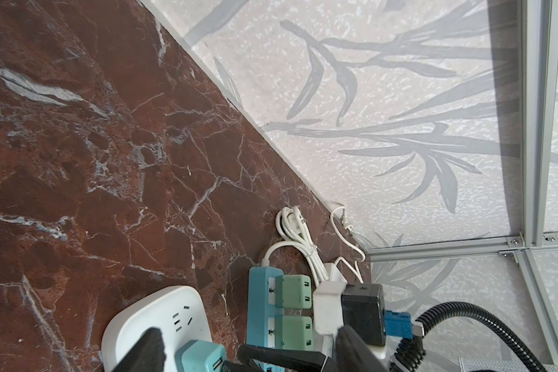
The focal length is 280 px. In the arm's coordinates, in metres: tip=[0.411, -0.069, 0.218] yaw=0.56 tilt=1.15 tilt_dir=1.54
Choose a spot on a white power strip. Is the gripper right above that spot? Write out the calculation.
White power strip: at (169, 310)
Where the gripper would land: (32, 327)
Offset right in the image ≈ 0.102 m
Offset up in the image ≈ 0.010 m
Image right, in the arm's axes = (cos(yaw), sin(yaw)) = (cos(0.56), sin(0.56)) = (0.847, 0.531)
Image up, in the arm's axes = (-sin(yaw), cos(yaw)) = (-0.531, 0.847)
Move = offset right * image right + offset up * image up = 0.102 * (0.847, 0.531) + 0.010 * (-0.531, 0.847) = (0.081, 0.063) m
New position = tip + move = (0.411, -0.069) + (0.081, 0.063) = (0.492, -0.006) m
Distance to move = sqrt(0.081^2 + 0.063^2) = 0.103 m
Lined up (within 0.02 m)? 0.103 >= 0.02, so no
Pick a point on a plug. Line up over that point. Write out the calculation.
Plug: at (200, 358)
Where the gripper would land: (32, 327)
Offset right in the image ≈ 0.112 m
Offset up in the image ≈ -0.027 m
Image right, in the arm's axes = (cos(yaw), sin(yaw)) = (cos(0.56), sin(0.56)) = (0.847, 0.531)
Image up, in the arm's axes = (-sin(yaw), cos(yaw)) = (-0.531, 0.847)
Move = offset right * image right + offset up * image up = 0.112 * (0.847, 0.531) + (-0.027) * (-0.531, 0.847) = (0.109, 0.037) m
New position = tip + move = (0.411, -0.069) + (0.109, 0.037) = (0.520, -0.032) m
Distance to move = sqrt(0.109^2 + 0.037^2) = 0.115 m
Lined up already (within 0.02 m)? 0.115 >= 0.02, so no
